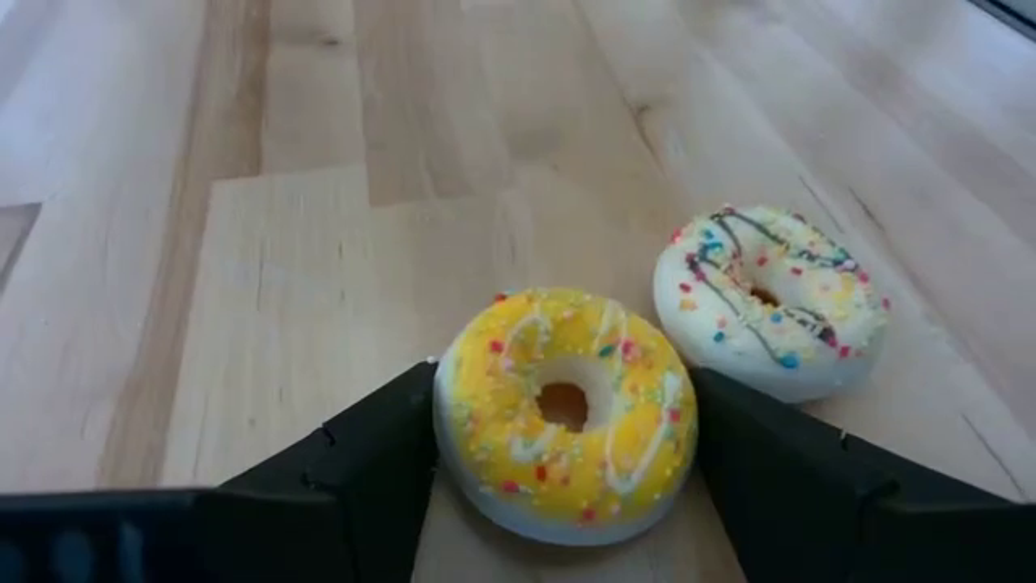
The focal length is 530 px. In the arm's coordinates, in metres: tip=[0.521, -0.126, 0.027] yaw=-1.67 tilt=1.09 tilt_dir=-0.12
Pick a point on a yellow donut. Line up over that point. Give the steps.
Yellow donut: pixel (564, 408)
Where the gripper would land: (571, 387)
Gap right in the image ≈ -0.002 m
Gap up in the image ≈ -0.007 m
Image right, in the arm's axes = (cos(yaw), sin(yaw)) = (cos(-1.67), sin(-1.67)) = (-0.099, -0.995)
Image up, in the arm's axes = (-sin(yaw), cos(yaw)) = (0.995, -0.099)
Move = gap right × image right + gap up × image up = -0.002 × (-0.099, -0.995) + (-0.007) × (0.995, -0.099) = (-0.007, 0.003) m
Target = tip + move = (0.521, -0.126) + (-0.007, 0.003) = (0.514, -0.123) m
Distance to move = √((-0.007)² + 0.003²) = 0.008 m
Lined up before moving (within 0.02 m)? 0.008 < 0.02, so yes
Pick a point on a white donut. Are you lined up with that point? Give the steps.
White donut: pixel (771, 300)
Where the gripper would land: (571, 387)
Gap right in the image ≈ 0.043 m
Gap up in the image ≈ 0.015 m
Image right, in the arm's axes = (cos(yaw), sin(yaw)) = (cos(-1.67), sin(-1.67)) = (-0.099, -0.995)
Image up, in the arm's axes = (-sin(yaw), cos(yaw)) = (0.995, -0.099)
Move = gap right × image right + gap up × image up = 0.043 × (-0.099, -0.995) + 0.015 × (0.995, -0.099) = (0.011, -0.044) m
Target = tip + move = (0.521, -0.126) + (0.011, -0.044) = (0.532, -0.170) m
Distance to move = √(0.011² + (-0.044)²) = 0.045 m
Lined up (within 0.02 m)? 0.045 ≥ 0.02, so no
